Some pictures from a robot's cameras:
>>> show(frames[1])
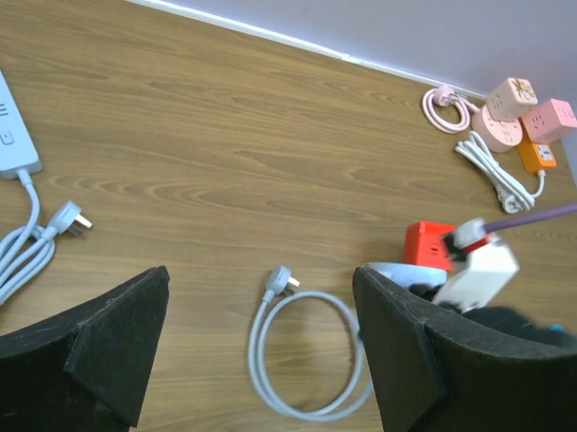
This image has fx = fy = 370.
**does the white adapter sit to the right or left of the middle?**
left

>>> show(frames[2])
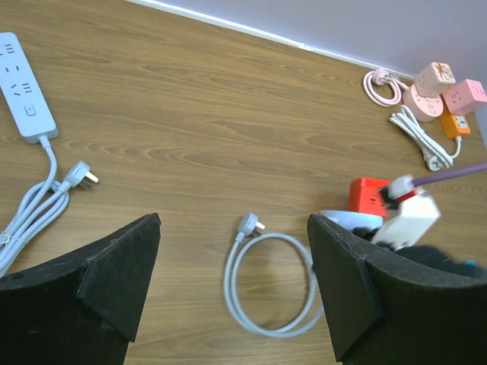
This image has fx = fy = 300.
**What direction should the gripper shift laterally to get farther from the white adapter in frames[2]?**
right

